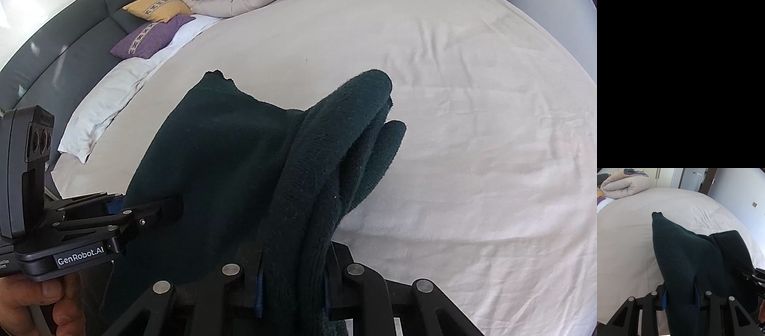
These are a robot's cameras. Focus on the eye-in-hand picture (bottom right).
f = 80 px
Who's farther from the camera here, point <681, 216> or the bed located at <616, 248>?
Point <681, 216>.
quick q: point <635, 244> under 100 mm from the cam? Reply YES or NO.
NO.
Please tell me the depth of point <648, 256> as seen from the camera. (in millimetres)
Approximately 211 mm.
